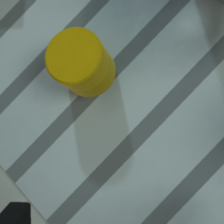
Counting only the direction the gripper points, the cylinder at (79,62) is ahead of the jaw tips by 0.046 m.
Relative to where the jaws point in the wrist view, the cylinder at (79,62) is 0.068 m up.
